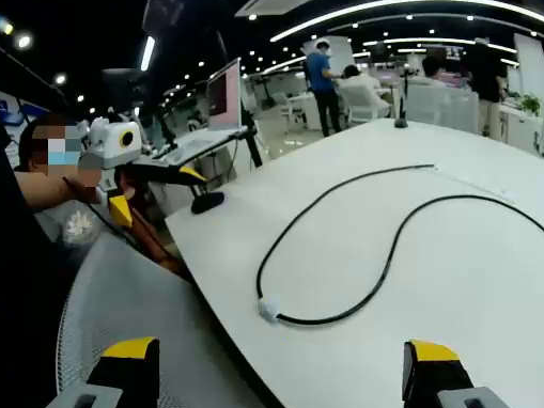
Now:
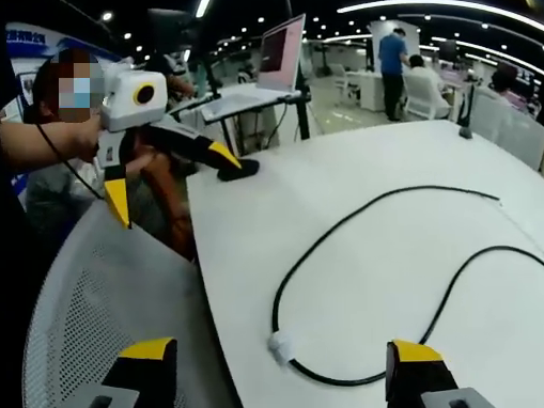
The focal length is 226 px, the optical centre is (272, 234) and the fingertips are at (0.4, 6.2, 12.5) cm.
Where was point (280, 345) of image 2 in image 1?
[267, 306]
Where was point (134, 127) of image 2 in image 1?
[120, 165]
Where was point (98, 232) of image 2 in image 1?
[108, 254]
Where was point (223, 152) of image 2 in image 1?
[193, 173]
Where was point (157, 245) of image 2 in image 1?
[155, 265]
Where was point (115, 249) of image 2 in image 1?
[124, 267]
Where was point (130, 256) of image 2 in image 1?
[136, 273]
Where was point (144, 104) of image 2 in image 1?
[127, 146]
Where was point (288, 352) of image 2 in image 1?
[274, 310]
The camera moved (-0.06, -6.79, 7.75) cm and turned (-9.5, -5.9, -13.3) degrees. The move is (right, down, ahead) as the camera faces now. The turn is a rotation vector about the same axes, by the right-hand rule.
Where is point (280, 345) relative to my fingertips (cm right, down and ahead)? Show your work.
Match in image 1: (267, 306)
Lens distortion: too large to triangulate
Depth by eye ≈ 21.0 cm
Right of the camera ≈ 0.8 cm
Down from the camera ≈ 11.3 cm
From the fingertips = (right, down, depth) - fingertips = (0.8, 11.3, 21.0) - (0.4, 6.2, 12.5) = (0.4, 5.1, 8.5) cm
Between the fingers? no
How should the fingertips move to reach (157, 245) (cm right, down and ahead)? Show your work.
Match in image 1: (155, 265)
Lens distortion: significant, but it mostly cancels in the depth
Without the rotation = (155, 265) rotated by (9.5, 5.9, 13.3) degrees = (183, 203)
Disparity in y = 203 - 245 = -42 px
Pixels from centre = 203 - 234 = -31 px
Depth = (focal length × move down - pixels from centre × move ahead) / disparity = (226 × (-6.79) - (-31) × 7.75) / (-42) = (-1534.54 - (-240.25)) / (-42) = -1294.29 / (-42) = 30.8 cm
Right of the camera ≈ -17.3 cm
Down from the camera ≈ 1.7 cm
From the fingertips = (right, down, depth) - fingertips = (-17.3, 1.7, 30.8) - (0.4, 6.2, 12.5) = (-17.7, -4.5, 18.3) cm
Between the fingers? no
